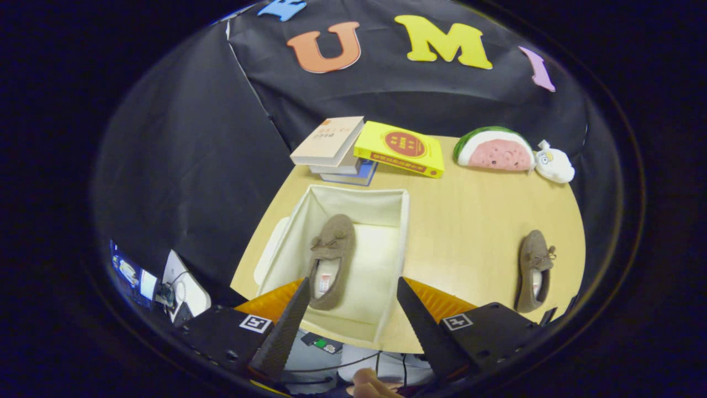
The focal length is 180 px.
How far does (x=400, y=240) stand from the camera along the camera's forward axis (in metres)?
0.24

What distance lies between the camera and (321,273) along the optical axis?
34.6 cm

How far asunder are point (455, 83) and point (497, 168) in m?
0.44

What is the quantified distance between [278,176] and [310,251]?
0.85 m

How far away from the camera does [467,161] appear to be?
47.5cm

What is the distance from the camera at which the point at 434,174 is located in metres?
0.49

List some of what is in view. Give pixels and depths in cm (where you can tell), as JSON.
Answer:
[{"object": "table", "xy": [469, 232], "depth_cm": 37.3}, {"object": "yellow book", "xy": [400, 148], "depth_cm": 49.7}, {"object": "small white plush", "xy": [554, 163]}, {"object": "box", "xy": [386, 265], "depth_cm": 36.3}]

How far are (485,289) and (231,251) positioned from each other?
3.905ft

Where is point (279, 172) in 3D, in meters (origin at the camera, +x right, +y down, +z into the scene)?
(-0.501, -0.214, 1.030)

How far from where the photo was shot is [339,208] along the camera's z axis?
0.38m

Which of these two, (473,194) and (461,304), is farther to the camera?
(473,194)

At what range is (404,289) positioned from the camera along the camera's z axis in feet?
0.42

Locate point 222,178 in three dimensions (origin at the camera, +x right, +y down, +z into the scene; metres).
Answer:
(-0.709, -0.138, 0.718)

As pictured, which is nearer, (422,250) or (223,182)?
(422,250)

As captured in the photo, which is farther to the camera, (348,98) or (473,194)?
(348,98)

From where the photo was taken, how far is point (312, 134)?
0.61 metres

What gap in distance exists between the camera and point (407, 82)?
55.4 centimetres

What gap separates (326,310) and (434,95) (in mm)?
919
